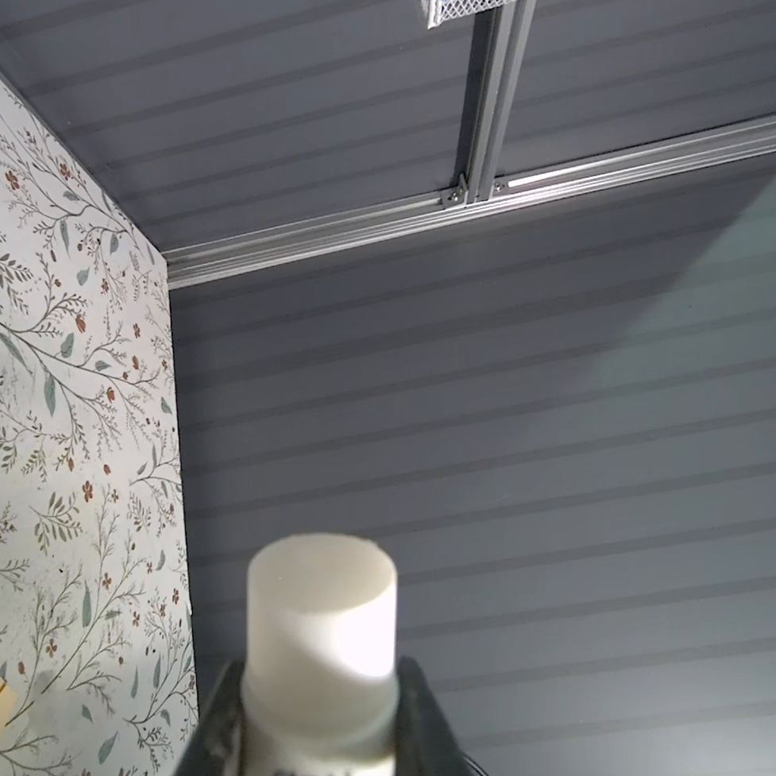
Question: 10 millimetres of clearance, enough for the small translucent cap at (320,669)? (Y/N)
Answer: N

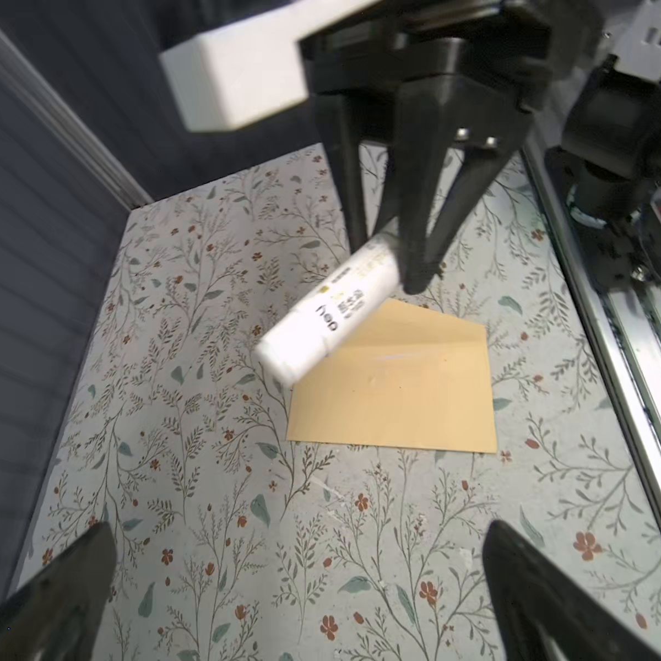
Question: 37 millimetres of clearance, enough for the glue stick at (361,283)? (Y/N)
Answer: Y

